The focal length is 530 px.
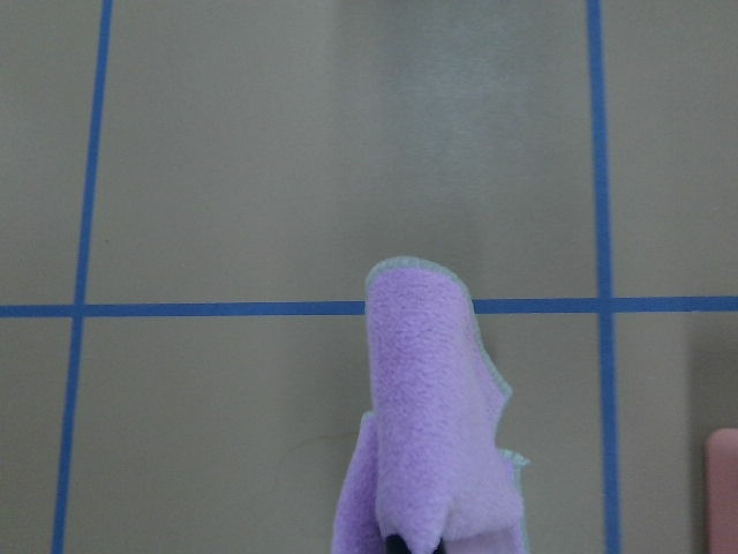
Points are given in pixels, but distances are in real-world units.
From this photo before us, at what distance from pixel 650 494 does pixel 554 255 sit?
167 millimetres

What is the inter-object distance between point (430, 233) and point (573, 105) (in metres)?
0.138

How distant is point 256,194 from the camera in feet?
1.368

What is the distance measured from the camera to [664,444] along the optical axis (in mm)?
347

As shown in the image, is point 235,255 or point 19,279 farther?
point 19,279

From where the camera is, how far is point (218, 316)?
1.343 feet

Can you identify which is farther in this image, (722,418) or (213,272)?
(213,272)

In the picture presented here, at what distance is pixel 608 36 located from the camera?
0.388 meters

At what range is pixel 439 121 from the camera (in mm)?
400

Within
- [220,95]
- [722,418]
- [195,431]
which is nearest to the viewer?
[722,418]

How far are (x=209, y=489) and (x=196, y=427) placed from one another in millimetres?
46

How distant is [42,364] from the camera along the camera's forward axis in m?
0.429

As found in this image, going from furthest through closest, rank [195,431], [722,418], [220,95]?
[220,95], [195,431], [722,418]

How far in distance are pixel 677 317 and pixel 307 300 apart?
256 millimetres

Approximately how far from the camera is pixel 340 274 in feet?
1.305

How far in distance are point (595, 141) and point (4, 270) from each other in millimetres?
481

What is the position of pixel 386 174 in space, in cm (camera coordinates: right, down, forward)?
(1.2, -7.6, 40.2)

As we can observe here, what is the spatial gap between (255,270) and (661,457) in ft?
1.017

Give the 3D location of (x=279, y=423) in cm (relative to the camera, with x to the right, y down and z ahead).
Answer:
(-6.6, 10.8, 39.0)

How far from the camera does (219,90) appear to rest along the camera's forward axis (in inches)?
17.09

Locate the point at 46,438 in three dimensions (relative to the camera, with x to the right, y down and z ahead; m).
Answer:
(-0.255, 0.128, 0.420)

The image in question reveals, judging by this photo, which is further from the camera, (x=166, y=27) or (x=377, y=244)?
(x=166, y=27)

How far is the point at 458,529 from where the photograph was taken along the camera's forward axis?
172mm
